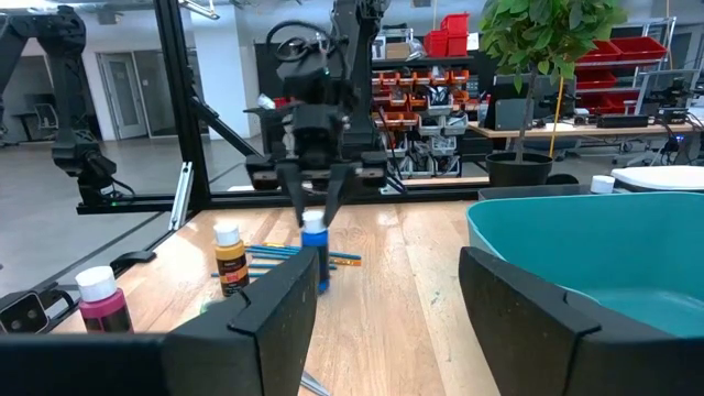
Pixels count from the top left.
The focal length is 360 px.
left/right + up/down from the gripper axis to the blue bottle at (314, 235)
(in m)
The alignment correction needed for the blue bottle at (314, 235) in the gripper frame is 0.056 meters left and 0.125 meters down.
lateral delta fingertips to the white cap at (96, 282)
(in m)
The horizontal offset in the image from the tool tip to the white cap at (96, 282) is 0.198 meters left.
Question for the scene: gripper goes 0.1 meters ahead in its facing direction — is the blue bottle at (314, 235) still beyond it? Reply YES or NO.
YES
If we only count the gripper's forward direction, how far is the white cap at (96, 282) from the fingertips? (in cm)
Ignoring sideways offset, the white cap at (96, 282) is ahead of the fingertips along the gripper's axis by 12.4 centimeters.
